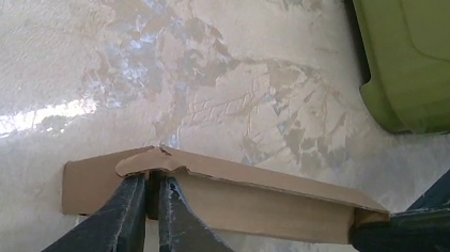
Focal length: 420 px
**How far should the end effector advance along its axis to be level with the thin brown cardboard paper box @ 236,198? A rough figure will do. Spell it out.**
eleven millimetres

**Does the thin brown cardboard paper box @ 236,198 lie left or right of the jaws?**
right

